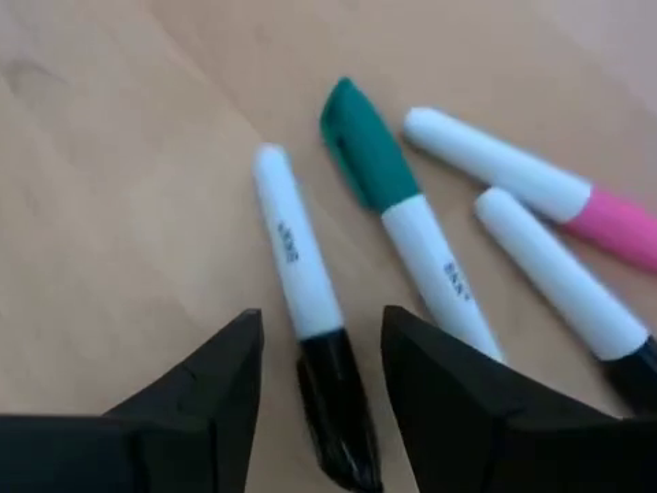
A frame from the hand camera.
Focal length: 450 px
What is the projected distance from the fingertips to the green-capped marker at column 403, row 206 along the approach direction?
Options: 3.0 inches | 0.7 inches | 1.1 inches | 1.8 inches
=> 0.7 inches
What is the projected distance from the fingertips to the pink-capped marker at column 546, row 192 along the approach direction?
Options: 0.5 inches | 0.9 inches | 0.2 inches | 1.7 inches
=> 0.9 inches
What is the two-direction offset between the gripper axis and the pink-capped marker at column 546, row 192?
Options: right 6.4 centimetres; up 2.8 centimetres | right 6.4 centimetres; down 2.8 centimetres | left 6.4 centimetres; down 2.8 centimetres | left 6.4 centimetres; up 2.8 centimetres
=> right 6.4 centimetres; up 2.8 centimetres
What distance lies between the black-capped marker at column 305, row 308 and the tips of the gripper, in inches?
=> 0.2 inches
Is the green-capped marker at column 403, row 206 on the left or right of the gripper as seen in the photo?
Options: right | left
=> right
